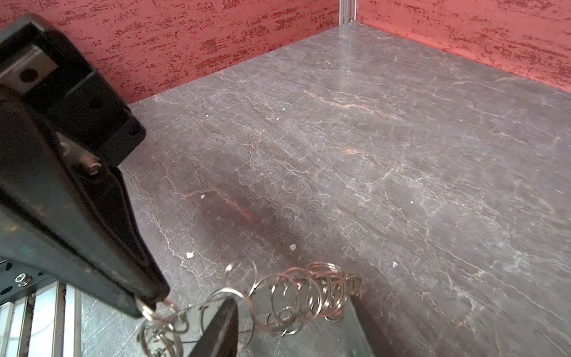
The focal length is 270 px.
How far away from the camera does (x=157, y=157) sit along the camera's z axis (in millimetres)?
427

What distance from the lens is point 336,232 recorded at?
0.991ft

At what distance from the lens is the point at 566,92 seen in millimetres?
408

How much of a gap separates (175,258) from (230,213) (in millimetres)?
76

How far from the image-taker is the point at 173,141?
45.1 centimetres

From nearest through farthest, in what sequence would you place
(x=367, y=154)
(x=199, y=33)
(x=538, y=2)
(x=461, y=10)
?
1. (x=367, y=154)
2. (x=538, y=2)
3. (x=461, y=10)
4. (x=199, y=33)

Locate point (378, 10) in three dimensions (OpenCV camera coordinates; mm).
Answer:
(247, -421, 688)

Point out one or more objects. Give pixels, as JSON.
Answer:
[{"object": "ring chain", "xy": [303, 291]}]

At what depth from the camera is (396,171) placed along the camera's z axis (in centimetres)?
34.9

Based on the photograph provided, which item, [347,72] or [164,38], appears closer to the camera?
[347,72]

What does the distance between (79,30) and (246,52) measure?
0.351m

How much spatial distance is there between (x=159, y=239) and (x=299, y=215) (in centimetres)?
16.8

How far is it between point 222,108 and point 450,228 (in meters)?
0.407

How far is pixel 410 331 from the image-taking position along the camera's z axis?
0.762ft

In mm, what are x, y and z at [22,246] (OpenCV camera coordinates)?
(-85, 20, 88)

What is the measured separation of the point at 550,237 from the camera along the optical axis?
0.882 feet

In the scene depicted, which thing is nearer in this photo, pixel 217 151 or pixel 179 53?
pixel 217 151

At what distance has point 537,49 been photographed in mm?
444
